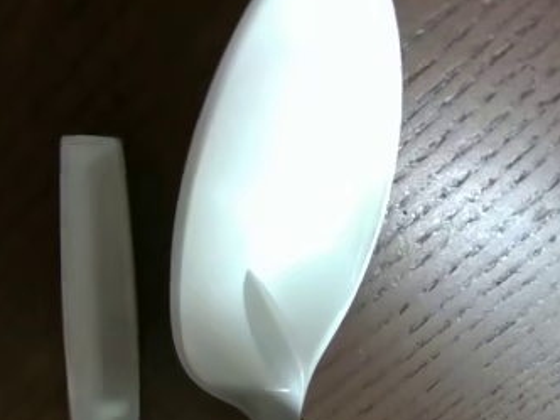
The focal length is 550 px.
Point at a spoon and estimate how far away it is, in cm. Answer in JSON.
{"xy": [296, 135], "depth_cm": 7.7}
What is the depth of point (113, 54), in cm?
7.0
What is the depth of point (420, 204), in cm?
8.5
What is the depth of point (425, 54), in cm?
7.5
